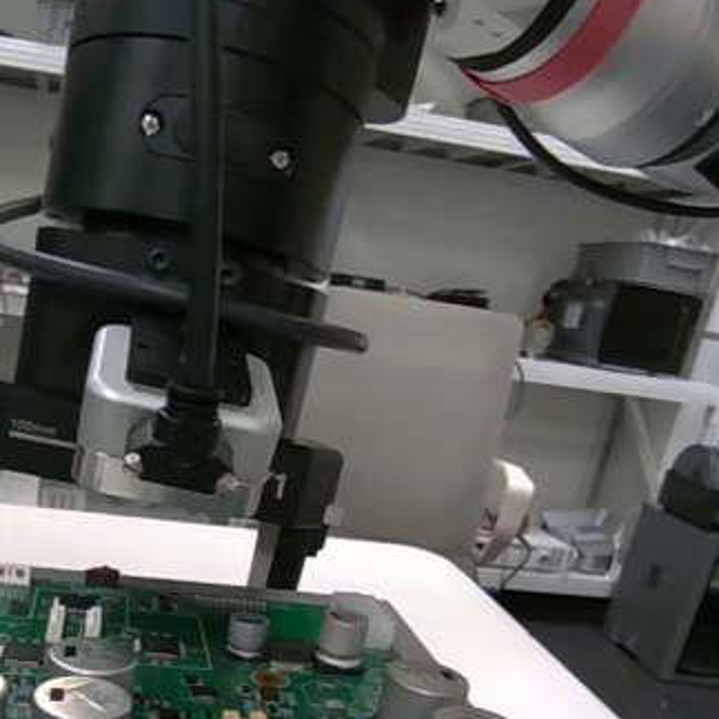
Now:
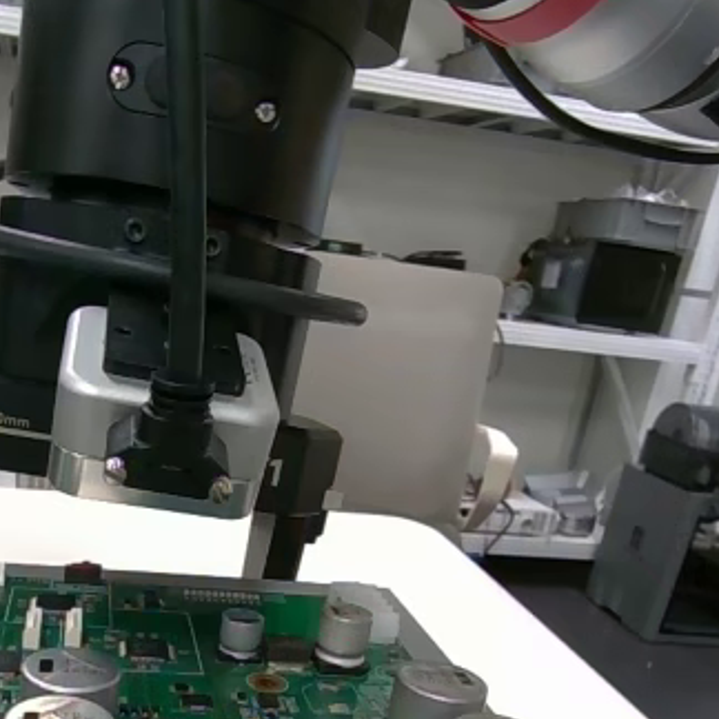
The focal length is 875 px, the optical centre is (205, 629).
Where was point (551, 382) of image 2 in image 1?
[570, 420]
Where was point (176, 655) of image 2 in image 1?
[187, 652]
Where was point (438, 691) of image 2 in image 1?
[424, 686]
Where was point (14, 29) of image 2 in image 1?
[51, 68]
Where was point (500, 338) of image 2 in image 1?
[520, 376]
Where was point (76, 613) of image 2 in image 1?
[96, 611]
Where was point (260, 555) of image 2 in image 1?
[265, 564]
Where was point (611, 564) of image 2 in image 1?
[628, 602]
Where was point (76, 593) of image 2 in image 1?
[96, 595]
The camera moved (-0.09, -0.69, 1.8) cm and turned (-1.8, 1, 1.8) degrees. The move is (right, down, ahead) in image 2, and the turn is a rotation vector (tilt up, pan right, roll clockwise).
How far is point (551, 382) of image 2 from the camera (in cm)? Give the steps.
Match in image 1: (570, 420)
Lens distortion: small
With the camera's turn undone = (570, 420) rotated by (1.8, -1, -1.8) degrees = (548, 381)
Shift in x = 548 - 551 = -3 px, too small to triangulate
Depth ≈ 297.8 cm
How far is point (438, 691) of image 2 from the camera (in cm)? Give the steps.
Match in image 1: (424, 686)
Lens distortion: small
With the camera's turn undone = (424, 686) rotated by (1.8, -1, -1.8) degrees = (409, 652)
Shift in y = 652 - 691 = -39 px
Pixels from centre = 652 - 629 = 23 px
Depth = (focal length × move down - pixels from centre × move ahead) / shift = (875 × (-0.69) - 23 × 1.8) / (-39) = (-603.75 - 41.4) / (-39) = -645.15 / (-39) = 16.5 cm
